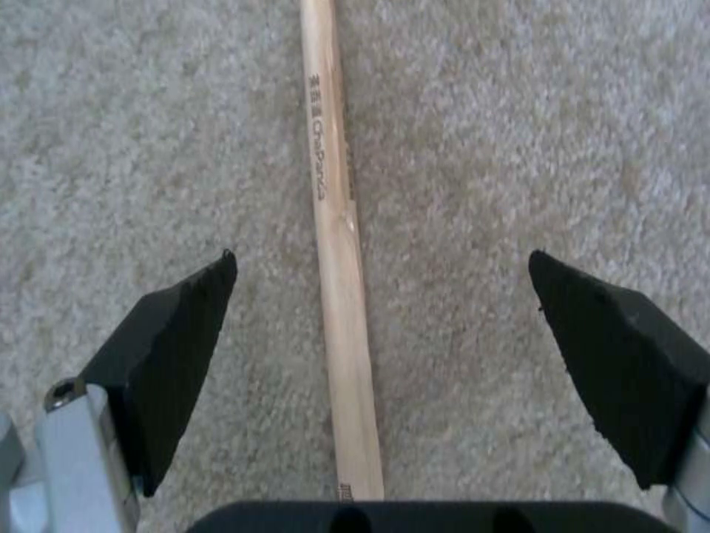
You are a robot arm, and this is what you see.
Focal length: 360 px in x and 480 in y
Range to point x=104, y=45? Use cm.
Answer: 14.2 cm
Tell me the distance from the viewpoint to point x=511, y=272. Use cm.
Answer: 14.2 cm
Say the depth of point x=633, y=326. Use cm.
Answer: 8.1 cm
